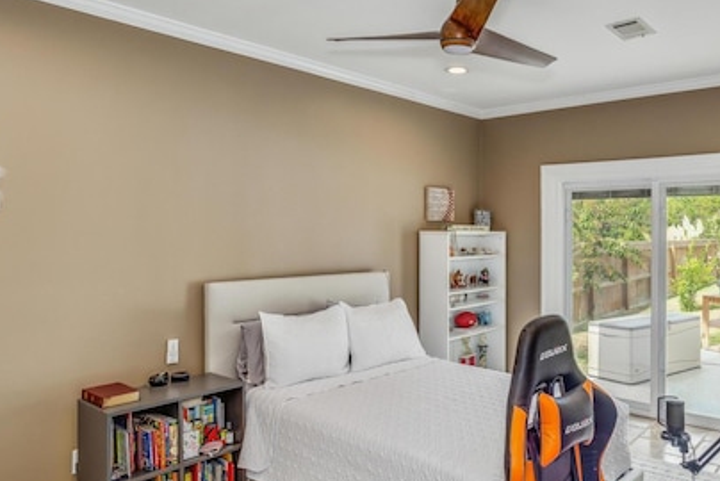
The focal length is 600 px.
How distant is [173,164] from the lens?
11.6 feet

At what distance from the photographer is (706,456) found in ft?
8.74

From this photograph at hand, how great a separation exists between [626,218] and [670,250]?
444 millimetres

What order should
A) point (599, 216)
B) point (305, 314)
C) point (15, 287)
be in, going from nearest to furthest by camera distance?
1. point (15, 287)
2. point (305, 314)
3. point (599, 216)

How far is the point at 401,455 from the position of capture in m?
2.47

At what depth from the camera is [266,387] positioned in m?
3.38

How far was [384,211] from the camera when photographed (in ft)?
15.4

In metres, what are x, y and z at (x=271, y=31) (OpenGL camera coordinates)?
(-0.49, 1.19, -3.50)

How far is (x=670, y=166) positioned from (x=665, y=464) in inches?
84.6

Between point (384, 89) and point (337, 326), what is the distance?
1.96m

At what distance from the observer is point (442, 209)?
5.10 meters

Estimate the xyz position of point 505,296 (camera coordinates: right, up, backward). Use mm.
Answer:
(1322, -509, -5323)

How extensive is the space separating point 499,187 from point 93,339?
3.56 meters

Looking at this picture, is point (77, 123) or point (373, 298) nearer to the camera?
point (77, 123)

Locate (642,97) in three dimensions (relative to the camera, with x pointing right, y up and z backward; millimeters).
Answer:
(2224, 1132, -4467)

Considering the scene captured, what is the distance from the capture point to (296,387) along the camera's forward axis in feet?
11.0

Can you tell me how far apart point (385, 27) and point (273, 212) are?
139 cm

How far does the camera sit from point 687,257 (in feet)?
14.2

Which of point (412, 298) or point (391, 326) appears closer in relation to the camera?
point (391, 326)

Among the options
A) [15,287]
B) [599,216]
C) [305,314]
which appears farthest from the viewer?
[599,216]

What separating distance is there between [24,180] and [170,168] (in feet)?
2.35

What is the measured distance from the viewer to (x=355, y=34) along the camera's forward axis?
3454 mm

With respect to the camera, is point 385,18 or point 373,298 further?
point 373,298
